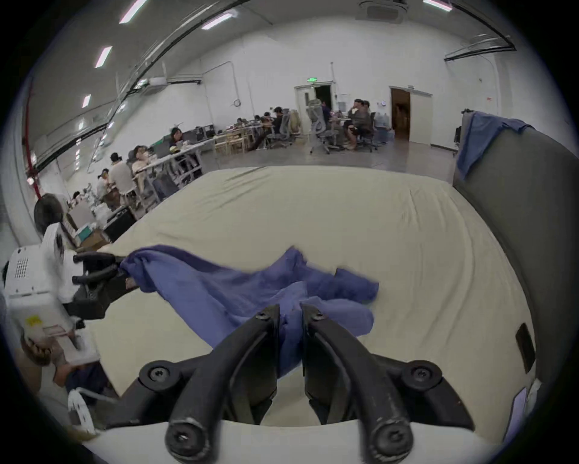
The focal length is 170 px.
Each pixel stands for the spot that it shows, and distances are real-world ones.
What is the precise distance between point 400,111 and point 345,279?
730.4 cm

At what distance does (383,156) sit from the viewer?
126.06 inches

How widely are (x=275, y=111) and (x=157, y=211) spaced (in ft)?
14.41

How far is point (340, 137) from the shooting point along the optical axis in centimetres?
348.7

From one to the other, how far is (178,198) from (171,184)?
1.52 meters

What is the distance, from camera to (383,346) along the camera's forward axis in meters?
0.25

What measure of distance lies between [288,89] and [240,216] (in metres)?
7.11

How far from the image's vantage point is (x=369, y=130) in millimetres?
3225

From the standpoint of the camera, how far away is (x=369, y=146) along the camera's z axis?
360.0 cm

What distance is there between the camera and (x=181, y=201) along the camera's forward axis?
3.166 ft

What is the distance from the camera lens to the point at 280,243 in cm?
53.3

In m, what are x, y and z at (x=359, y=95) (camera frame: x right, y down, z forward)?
(2.509, -4.917, 4.550)

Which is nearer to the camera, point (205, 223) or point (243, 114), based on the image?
point (205, 223)

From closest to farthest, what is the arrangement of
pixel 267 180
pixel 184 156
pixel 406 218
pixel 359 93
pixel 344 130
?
pixel 406 218 < pixel 267 180 < pixel 184 156 < pixel 344 130 < pixel 359 93

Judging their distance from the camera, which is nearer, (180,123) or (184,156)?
(184,156)

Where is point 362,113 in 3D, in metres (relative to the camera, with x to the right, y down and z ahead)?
(1.660, -2.693, 3.065)

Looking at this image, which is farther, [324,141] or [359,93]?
[359,93]

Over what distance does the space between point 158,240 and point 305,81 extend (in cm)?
717.7

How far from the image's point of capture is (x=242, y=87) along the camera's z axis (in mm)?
5539

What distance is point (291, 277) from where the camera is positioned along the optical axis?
1.284ft

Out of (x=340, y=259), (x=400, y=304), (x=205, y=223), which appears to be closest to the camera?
(x=400, y=304)

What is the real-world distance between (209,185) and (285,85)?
22.153 ft

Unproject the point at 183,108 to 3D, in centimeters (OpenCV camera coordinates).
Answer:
(-590.1, -687.8, 674.5)
